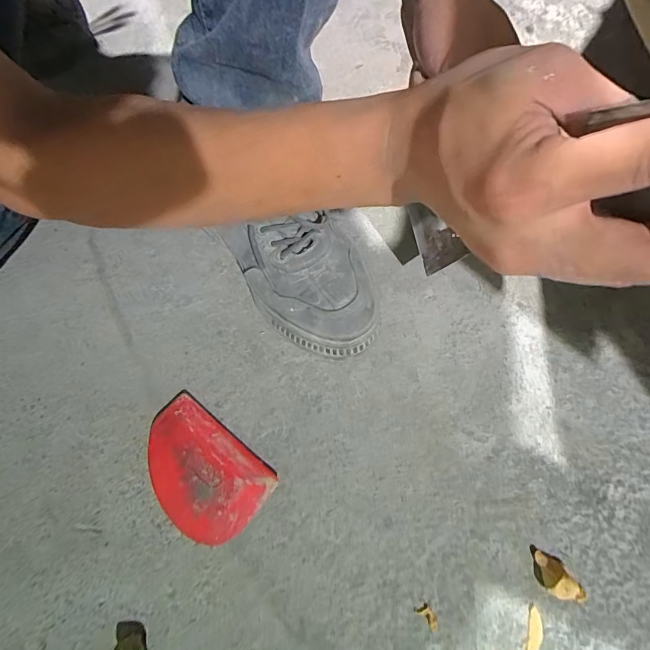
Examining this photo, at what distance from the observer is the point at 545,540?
30.4cm

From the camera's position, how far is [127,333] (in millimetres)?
369

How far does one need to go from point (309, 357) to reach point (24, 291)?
0.29m

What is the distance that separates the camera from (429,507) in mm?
312

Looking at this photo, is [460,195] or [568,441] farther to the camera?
[568,441]

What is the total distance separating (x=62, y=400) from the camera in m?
0.34

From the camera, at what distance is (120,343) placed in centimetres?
36.5

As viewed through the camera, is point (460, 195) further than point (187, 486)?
No

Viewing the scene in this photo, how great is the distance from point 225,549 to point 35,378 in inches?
8.83

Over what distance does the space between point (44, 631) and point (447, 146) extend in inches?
15.35

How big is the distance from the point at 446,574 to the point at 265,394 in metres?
0.20

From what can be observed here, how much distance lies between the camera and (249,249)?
0.34 meters

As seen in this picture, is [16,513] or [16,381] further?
[16,381]

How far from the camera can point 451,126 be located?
15.3cm

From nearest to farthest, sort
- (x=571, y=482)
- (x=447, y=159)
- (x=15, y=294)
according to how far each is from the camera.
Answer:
(x=447, y=159), (x=571, y=482), (x=15, y=294)

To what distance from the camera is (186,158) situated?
0.717 ft

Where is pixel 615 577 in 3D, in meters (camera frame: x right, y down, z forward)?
(0.217, 0.189, 0.294)

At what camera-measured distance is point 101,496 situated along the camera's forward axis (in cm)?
30.8

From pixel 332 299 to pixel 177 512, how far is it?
0.673 ft

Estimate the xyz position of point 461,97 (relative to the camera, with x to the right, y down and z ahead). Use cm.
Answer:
(5.3, -8.8, 15.2)

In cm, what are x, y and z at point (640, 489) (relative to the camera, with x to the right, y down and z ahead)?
(25.6, 13.4, 31.9)

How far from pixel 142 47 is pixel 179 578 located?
0.63m

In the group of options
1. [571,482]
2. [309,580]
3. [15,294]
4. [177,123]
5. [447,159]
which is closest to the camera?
[447,159]
